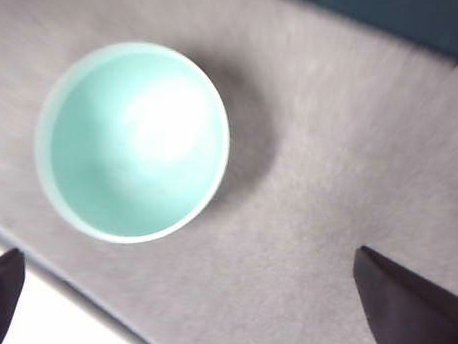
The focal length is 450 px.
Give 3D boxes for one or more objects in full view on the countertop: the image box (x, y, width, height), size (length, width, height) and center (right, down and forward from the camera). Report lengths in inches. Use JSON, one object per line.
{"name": "mint green bowl", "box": [36, 43, 193, 200], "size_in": [4.7, 4.5, 2.2], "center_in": [-2.5, -0.6, 11.6]}

